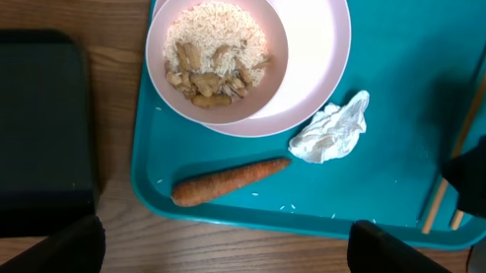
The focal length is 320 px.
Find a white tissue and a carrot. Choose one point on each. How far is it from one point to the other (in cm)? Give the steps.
White tissue: pixel (326, 141), depth ≈ 32.0 cm
Carrot: pixel (194, 191), depth ≈ 31.9 cm
Gap across the image ≈ 14.1 cm
Depth gap = 32.0 - 31.9 = 0.1 cm
Total distance = sqrt(gap across the image^2 + depth gap^2) = sqrt(14.1^2 + 0.1^2) = 14.1 cm
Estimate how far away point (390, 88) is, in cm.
33.7
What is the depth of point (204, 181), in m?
0.324
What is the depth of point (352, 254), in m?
0.093
